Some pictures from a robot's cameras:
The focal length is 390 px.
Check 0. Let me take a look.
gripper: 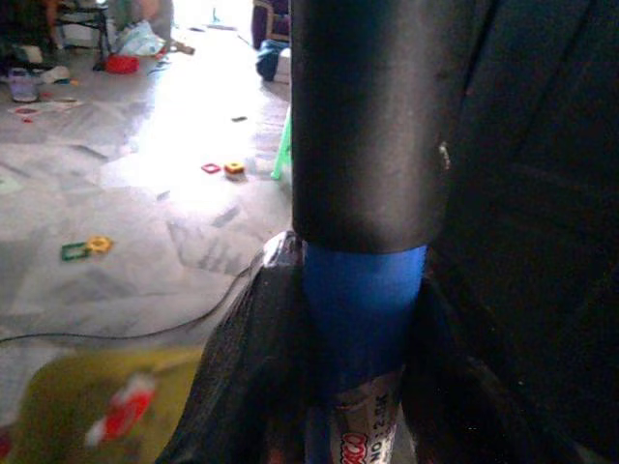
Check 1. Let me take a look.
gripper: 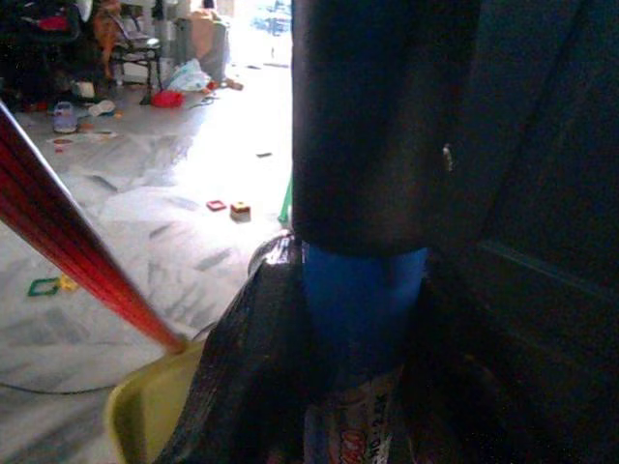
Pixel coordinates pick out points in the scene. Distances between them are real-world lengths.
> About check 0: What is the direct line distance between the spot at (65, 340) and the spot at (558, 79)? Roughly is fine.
Approximately 1150 millimeters
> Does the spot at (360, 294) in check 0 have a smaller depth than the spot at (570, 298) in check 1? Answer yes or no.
Yes
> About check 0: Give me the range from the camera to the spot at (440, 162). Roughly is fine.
Approximately 63 millimeters
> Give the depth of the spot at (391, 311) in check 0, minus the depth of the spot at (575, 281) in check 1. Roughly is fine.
-396 millimeters
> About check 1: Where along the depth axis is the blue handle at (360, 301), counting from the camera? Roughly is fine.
Approximately 63 millimeters
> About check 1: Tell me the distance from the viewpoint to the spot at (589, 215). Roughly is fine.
Approximately 429 millimeters
